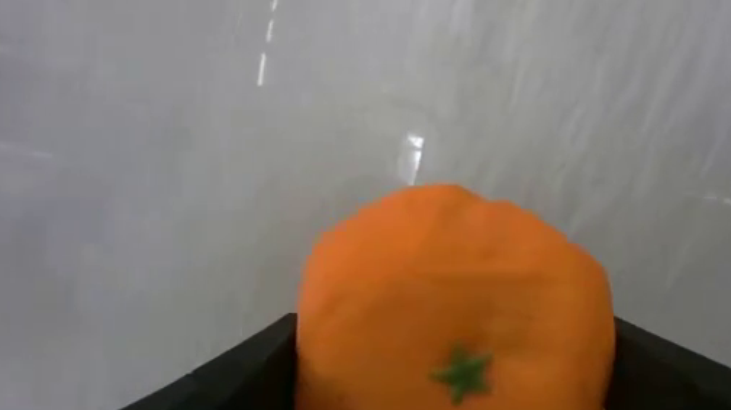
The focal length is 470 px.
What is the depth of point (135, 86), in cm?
14.7
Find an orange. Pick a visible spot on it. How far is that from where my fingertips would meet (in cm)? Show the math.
Where the fingertips would meet: at (452, 335), depth ≈ 11.0 cm
Orange: at (456, 352), depth ≈ 8.7 cm
Forward = object depth - fingertip depth = 8.7 - 11.0 = -2.3 cm
Right of the fingertips ≈ -0.1 cm
Down from the fingertips ≈ -0.1 cm
Straight-line distance = sqrt(forward^2 + right^2 + down^2) = sqrt((-2.3)^2 + (-0.1)^2 + (-0.1)^2) = 2.3 cm
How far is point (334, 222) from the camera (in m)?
0.158
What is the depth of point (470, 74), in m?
0.159
